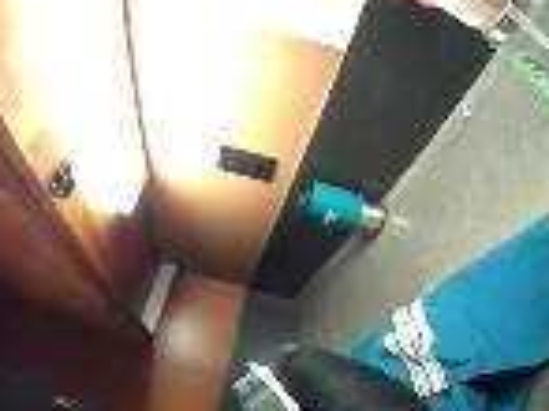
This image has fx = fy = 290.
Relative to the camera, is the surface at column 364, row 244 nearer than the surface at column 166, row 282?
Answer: yes
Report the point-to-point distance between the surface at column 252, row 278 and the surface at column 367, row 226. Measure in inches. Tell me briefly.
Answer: Best guess: 23 inches.
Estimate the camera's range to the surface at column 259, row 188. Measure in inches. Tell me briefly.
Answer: Estimated at 28 inches.
